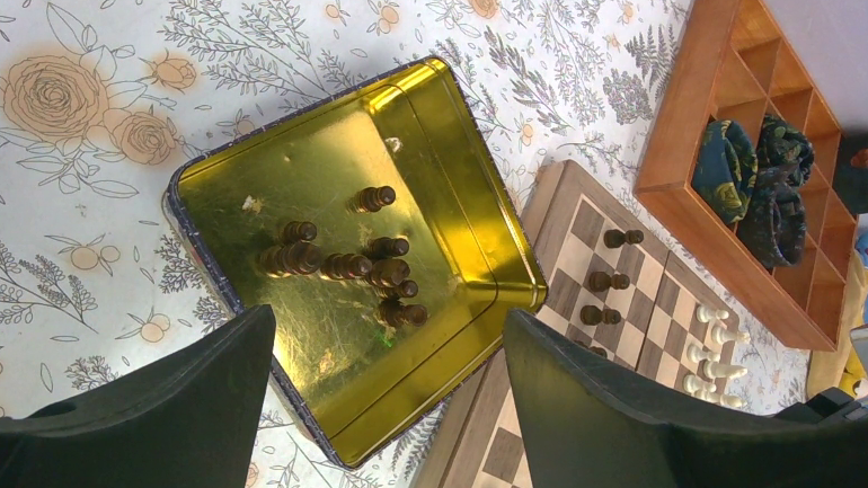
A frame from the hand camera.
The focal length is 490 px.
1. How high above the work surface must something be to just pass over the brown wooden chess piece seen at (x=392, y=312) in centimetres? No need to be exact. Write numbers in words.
three centimetres
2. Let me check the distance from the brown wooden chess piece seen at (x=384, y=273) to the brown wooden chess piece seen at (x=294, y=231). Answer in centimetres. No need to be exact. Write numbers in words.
six centimetres
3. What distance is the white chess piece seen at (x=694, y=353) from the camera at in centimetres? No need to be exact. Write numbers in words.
forty-four centimetres
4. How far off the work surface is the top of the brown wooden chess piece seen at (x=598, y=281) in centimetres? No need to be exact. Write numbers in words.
five centimetres
